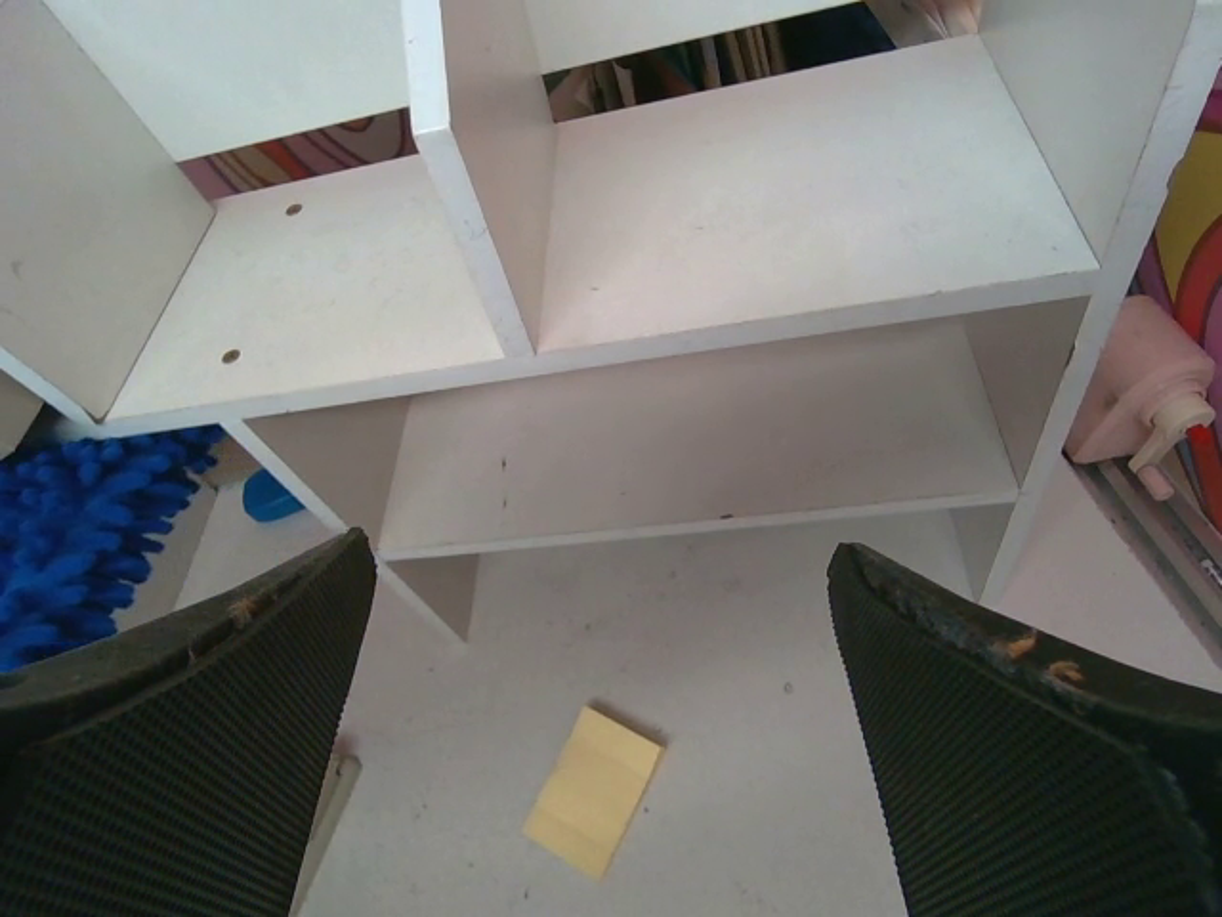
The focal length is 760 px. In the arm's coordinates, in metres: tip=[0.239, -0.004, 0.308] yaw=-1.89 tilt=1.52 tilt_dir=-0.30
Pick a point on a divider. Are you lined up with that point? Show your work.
Divider: at (482, 115)
Spot straight below the gripper: (750, 844)
Error right in the picture ≈ -0.035 m
Error up in the picture ≈ 0.147 m
Picture right, in the arm's axes = (cos(yaw), sin(yaw)) = (cos(-1.89), sin(-1.89)) = (-0.314, -0.949)
Picture up, in the arm's axes = (-sin(yaw), cos(yaw)) = (0.949, -0.314)
Move = error right × picture right + error up × picture up = -0.035 × (-0.314, -0.949) + 0.147 × (0.949, -0.314) = (0.150, -0.013) m
New position = tip + move = (0.239, -0.004) + (0.150, -0.013) = (0.389, -0.017) m
Length of the move = √(0.150² + (-0.013)²) = 0.151 m
Lined up (within 0.02 m)? 0.151 ≥ 0.02, so no
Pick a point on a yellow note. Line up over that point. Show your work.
Yellow note: at (592, 793)
Spot straight below the gripper: (750, 844)
Error right in the picture ≈ -0.083 m
Error up in the picture ≈ 0.027 m
Picture right, in the arm's axes = (cos(yaw), sin(yaw)) = (cos(-1.89), sin(-1.89)) = (-0.314, -0.949)
Picture up, in the arm's axes = (-sin(yaw), cos(yaw)) = (0.949, -0.314)
Move = error right × picture right + error up × picture up = -0.083 × (-0.314, -0.949) + 0.027 × (0.949, -0.314) = (0.052, 0.070) m
New position = tip + move = (0.239, -0.004) + (0.052, 0.070) = (0.291, 0.066) m
Length of the move = √(0.052² + 0.070²) = 0.087 m
Lined up before moving (within 0.02 m)? 0.087 ≥ 0.02, so no
